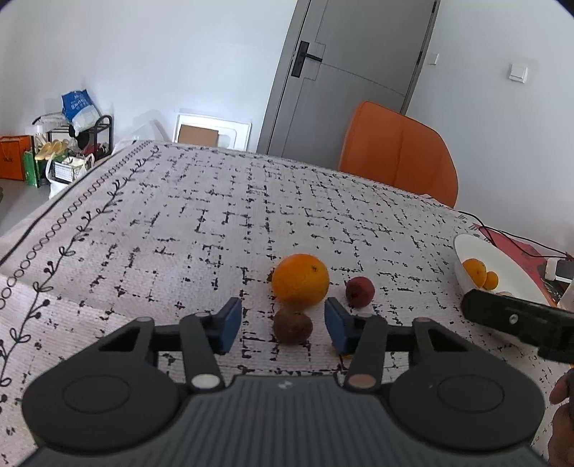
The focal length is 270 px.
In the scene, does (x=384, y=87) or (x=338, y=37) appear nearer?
(x=338, y=37)

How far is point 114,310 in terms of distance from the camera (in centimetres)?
14.4

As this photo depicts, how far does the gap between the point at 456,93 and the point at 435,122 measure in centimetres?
23.0

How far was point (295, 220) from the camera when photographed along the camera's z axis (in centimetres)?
29.1

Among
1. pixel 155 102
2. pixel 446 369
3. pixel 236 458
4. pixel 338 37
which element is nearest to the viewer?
pixel 236 458

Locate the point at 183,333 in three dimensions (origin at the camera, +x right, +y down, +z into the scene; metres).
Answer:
(-0.035, 0.032, 0.083)

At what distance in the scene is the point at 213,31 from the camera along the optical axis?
3.784 feet

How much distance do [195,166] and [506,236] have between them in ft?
2.57

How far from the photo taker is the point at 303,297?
0.18 m

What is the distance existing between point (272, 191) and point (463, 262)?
0.849ft

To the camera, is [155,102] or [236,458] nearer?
[236,458]

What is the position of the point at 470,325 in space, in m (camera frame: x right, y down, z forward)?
(0.195, 0.090, 0.222)

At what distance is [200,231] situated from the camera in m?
0.23

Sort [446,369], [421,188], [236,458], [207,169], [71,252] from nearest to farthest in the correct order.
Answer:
1. [236,458]
2. [446,369]
3. [71,252]
4. [207,169]
5. [421,188]

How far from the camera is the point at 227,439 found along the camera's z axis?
0.133 feet

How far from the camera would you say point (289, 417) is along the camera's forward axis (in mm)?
47

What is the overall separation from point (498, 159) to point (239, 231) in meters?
1.16

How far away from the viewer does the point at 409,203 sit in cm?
45.7

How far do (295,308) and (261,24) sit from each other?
1.62 m

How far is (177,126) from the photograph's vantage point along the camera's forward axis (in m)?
1.43

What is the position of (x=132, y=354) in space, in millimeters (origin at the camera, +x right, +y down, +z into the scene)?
(-45, 34, 65)

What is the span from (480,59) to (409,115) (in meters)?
0.69

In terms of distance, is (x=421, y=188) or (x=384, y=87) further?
(x=384, y=87)
